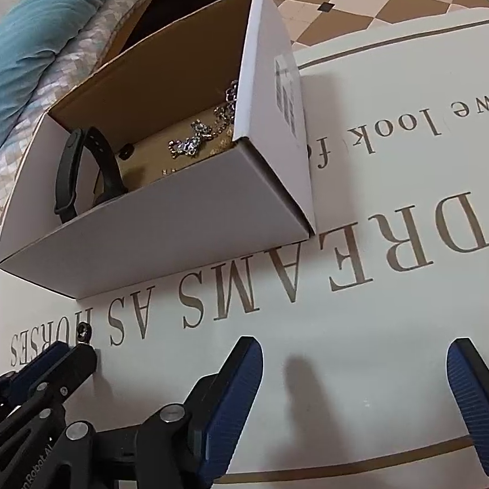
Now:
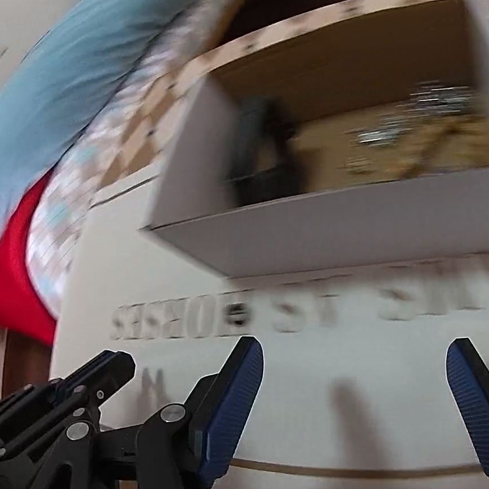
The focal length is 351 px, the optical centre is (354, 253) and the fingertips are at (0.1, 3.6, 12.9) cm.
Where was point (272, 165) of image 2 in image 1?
[102, 190]
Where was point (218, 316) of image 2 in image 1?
[73, 336]
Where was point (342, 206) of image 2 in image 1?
[113, 219]
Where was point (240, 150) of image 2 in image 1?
[61, 182]
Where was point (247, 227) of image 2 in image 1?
[61, 250]
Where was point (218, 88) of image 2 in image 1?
[53, 125]
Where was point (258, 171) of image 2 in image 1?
[80, 198]
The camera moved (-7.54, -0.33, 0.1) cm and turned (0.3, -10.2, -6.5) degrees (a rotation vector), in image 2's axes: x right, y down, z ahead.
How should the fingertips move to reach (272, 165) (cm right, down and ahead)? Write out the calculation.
In image 1: (102, 190)
Lens distortion: too large to triangulate
Depth by eye ≈ 18.8 cm
Right of the camera ≈ -4.6 cm
Down from the camera ≈ -4.9 cm
Offset = (right, down, depth) - fingertips = (-4.6, -4.9, 18.8) - (0.1, 3.6, 12.9) = (-4.7, -8.5, 5.9) cm
Between the fingers? no
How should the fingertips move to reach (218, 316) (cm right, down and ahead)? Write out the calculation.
In image 1: (73, 336)
Lens distortion: too large to triangulate
Depth by eye ≈ 20.1 cm
Right of the camera ≈ -8.3 cm
Down from the camera ≈ 3.9 cm
Offset = (right, down, depth) - fingertips = (-8.3, 3.9, 20.1) - (0.1, 3.6, 12.9) = (-8.4, 0.3, 7.2) cm
Between the fingers? no
